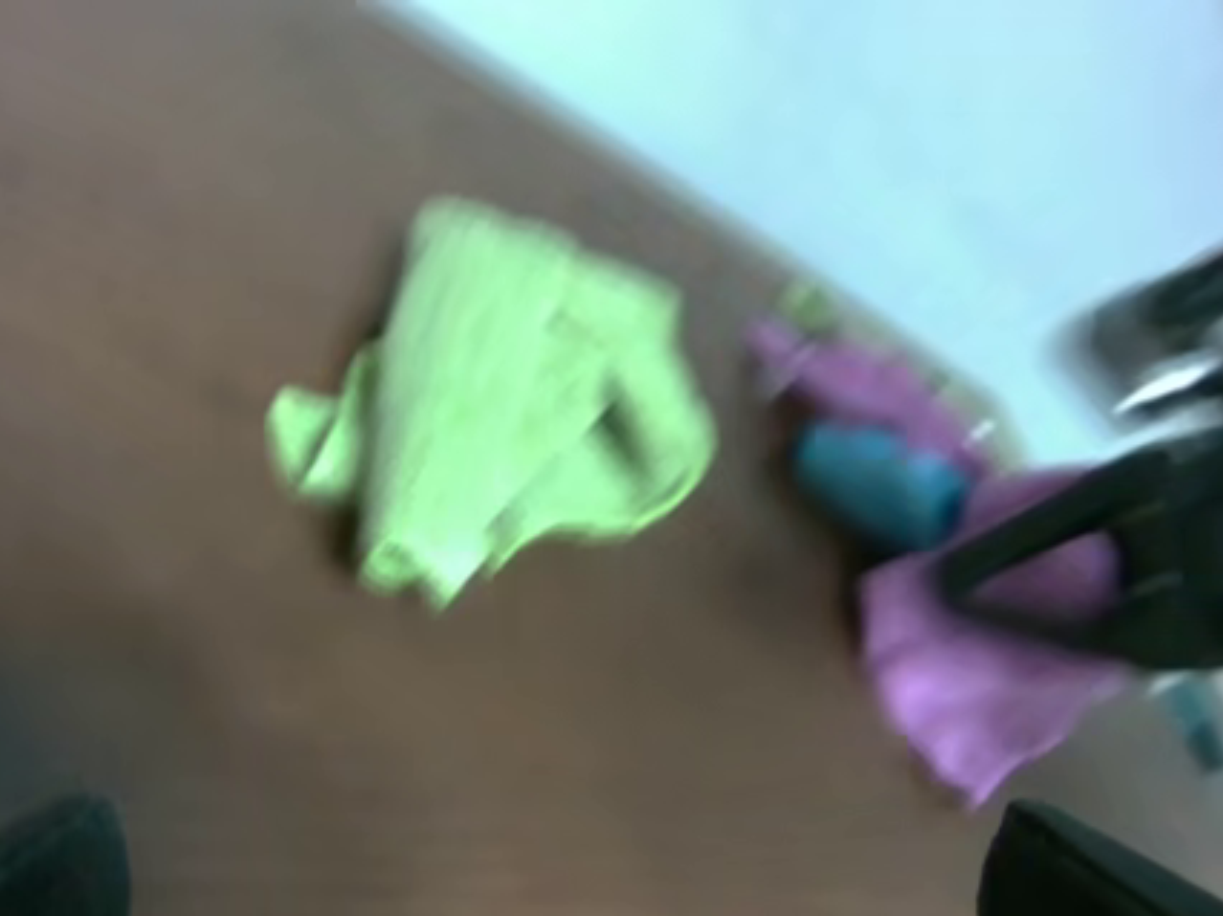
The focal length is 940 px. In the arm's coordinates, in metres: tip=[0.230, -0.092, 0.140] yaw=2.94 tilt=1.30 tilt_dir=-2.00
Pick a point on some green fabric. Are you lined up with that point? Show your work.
Green fabric: at (512, 429)
Spot straight below the gripper: below the image
Error right in the image: about 0.065 m
Error up in the image: about 0.199 m
Image right, in the arm's axes = (cos(yaw), sin(yaw)) = (cos(2.94), sin(2.94)) = (-0.980, 0.200)
Image up, in the arm's axes = (-sin(yaw), cos(yaw)) = (-0.200, -0.980)
Move = error right * image right + error up * image up = 0.065 * (-0.980, 0.200) + 0.199 * (-0.200, -0.980) = (-0.104, -0.182) m
Target = tip + move = (0.230, -0.092) + (-0.104, -0.182) = (0.126, -0.274) m
Distance to move = sqrt((-0.104)^2 + (-0.182)^2) = 0.210 m
Lined up (within 0.02 m)? 0.210 >= 0.02, so no
